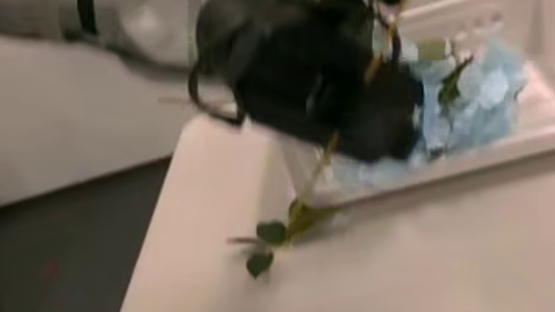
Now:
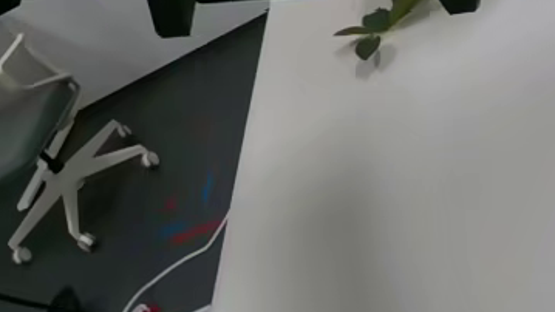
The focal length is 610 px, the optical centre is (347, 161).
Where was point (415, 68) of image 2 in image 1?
[304, 295]
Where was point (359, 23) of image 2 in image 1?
[253, 233]
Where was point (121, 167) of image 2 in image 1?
out of view
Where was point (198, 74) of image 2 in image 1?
[65, 214]
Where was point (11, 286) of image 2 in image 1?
out of view
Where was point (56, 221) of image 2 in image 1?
out of view
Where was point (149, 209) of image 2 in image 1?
out of view
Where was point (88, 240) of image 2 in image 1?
out of view
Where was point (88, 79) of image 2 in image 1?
out of view
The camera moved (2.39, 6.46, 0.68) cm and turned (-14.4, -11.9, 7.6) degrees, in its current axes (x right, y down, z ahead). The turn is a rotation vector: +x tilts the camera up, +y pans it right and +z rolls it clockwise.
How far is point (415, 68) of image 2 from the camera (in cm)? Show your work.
In image 1: (304, 295)
Lens distortion: small
Corrected for the turn = (304, 295) rotated by (14.4, 11.9, -7.6) degrees = (439, 136)
Shift in y = 136 − 68 = 68 px
Pixels from centre = 136 − 161 = -25 px
Depth = (focal length × move down − pixels from centre × move ahead) / shift = (610 × 6.46 − (-25) × 0.68) / 68 = (3940.6 − (-17)) / 68 = 3957.6 / 68 = 58.2 cm
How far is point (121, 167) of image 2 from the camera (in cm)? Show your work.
In image 1: out of view, so can't triangulate
Depth ≈ 252.5 cm
